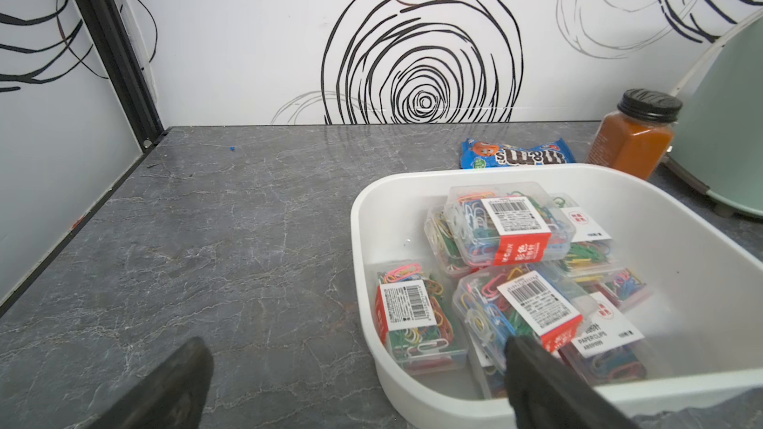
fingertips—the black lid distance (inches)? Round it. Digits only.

13

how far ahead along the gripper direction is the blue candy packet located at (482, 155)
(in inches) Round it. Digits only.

11

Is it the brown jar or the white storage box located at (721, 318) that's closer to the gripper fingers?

white storage box

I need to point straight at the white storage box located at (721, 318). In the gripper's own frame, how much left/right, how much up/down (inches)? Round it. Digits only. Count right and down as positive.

[+9, +3]

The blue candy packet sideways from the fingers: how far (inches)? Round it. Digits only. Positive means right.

+6

